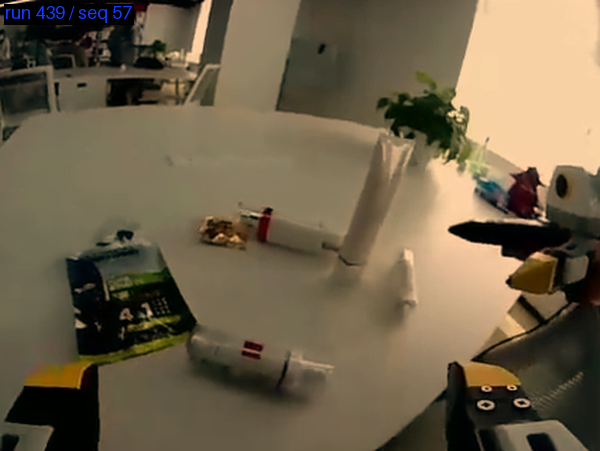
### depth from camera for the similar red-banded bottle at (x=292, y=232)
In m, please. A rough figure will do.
~0.40 m.

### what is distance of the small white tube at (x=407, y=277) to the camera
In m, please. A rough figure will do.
~0.37 m.

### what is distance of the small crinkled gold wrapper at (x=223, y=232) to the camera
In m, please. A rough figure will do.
~0.39 m.

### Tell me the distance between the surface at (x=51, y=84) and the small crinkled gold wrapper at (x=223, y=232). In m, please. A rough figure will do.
~1.72 m.

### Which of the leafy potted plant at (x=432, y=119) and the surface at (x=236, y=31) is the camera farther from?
The surface at (x=236, y=31).

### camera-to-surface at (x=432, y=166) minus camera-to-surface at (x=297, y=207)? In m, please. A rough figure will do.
~0.68 m.

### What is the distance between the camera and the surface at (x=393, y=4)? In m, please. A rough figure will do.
~2.36 m.

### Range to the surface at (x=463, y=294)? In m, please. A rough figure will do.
~0.42 m.

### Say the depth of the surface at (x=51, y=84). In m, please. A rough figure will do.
~1.13 m.

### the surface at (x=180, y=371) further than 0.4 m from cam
No.

